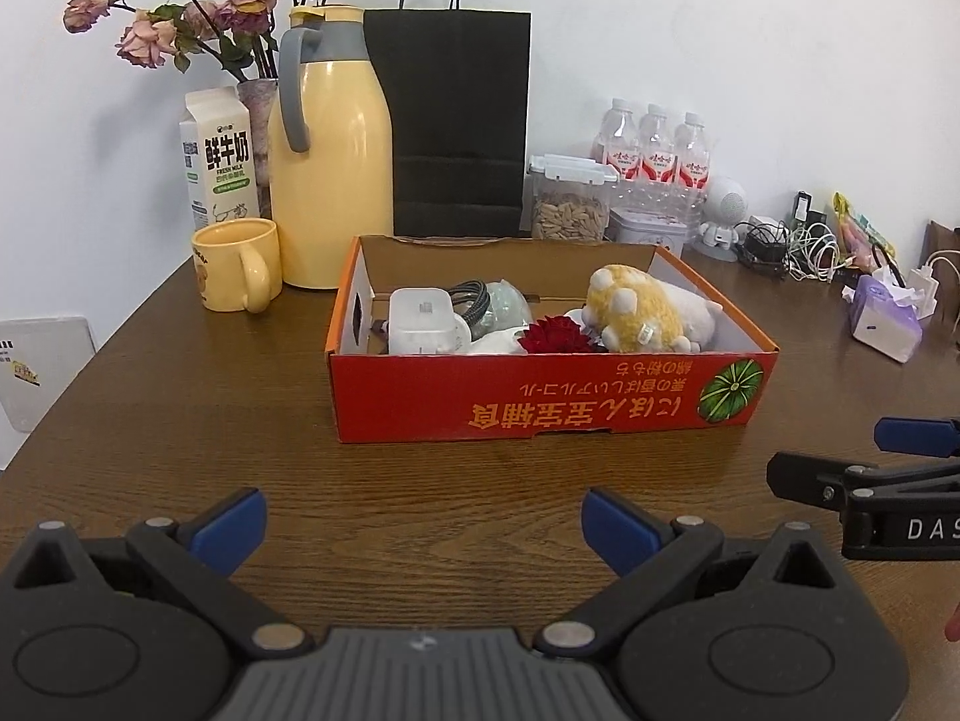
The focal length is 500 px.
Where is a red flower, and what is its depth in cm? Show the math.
Location: (555, 334)
Endpoints: (521, 335), (584, 334)
Apparent size = √((584 - 521)² + (335 - 334)²) = 63 px
Real size ≈ 4.8 cm
Distance from the camera = focal length × real size / apparent size = 500 × 4.8 / 63 = 38.1 cm
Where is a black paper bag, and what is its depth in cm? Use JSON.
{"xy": [452, 70], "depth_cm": 54.0}
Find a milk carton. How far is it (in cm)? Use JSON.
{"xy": [216, 127], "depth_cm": 50.8}
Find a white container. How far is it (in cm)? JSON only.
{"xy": [629, 226], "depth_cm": 62.3}
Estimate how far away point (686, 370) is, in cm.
31.1
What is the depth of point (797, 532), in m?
0.074
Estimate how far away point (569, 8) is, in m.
0.568
